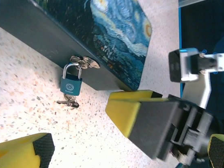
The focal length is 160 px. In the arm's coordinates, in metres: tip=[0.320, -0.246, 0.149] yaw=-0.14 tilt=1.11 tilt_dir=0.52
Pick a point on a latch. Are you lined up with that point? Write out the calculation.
Latch: pixel (83, 62)
Where the gripper would land if it went straight down: (20, 123)
Gap right in the image ≈ 0.035 m
Gap up in the image ≈ 0.067 m
Image right, in the arm's axes = (cos(yaw), sin(yaw)) = (cos(-0.14), sin(-0.14)) = (0.990, -0.140)
Image up, in the arm's axes = (-sin(yaw), cos(yaw)) = (0.140, 0.990)
Move = gap right · image right + gap up · image up = 0.035 · (0.990, -0.140) + 0.067 · (0.140, 0.990) = (0.044, 0.061) m
New position = tip + move = (0.320, -0.246) + (0.044, 0.061) = (0.364, -0.185) m
Distance to move = √(0.044² + 0.061²) = 0.075 m
Lined up (within 0.02 m)? 0.075 ≥ 0.02, so no
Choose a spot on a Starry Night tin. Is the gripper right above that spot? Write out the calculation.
Starry Night tin: pixel (115, 27)
Where the gripper would land if it went straight down: (20, 123)
Gap right in the image ≈ 0.063 m
Gap up in the image ≈ 0.112 m
Image right, in the arm's axes = (cos(yaw), sin(yaw)) = (cos(-0.14), sin(-0.14)) = (0.990, -0.140)
Image up, in the arm's axes = (-sin(yaw), cos(yaw)) = (0.140, 0.990)
Move = gap right · image right + gap up · image up = 0.063 · (0.990, -0.140) + 0.112 · (0.140, 0.990) = (0.078, 0.102) m
New position = tip + move = (0.320, -0.246) + (0.078, 0.102) = (0.398, -0.144) m
Distance to move = √(0.078² + 0.102²) = 0.128 m
Lined up (within 0.02 m)? 0.128 ≥ 0.02, so no
